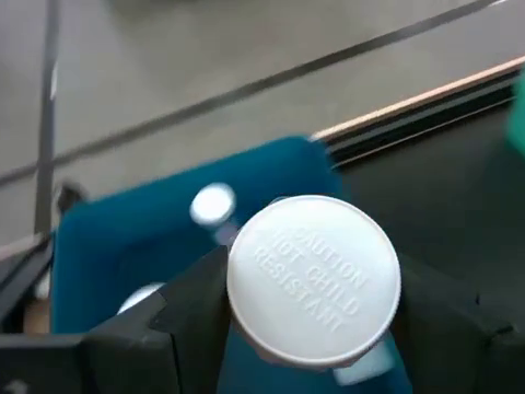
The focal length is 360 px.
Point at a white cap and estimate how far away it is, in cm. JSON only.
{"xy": [314, 278], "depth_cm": 8.9}
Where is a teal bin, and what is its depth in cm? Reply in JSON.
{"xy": [130, 239], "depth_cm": 28.7}
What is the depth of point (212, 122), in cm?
155.5
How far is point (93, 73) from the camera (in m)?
1.95
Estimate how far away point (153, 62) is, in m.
1.91
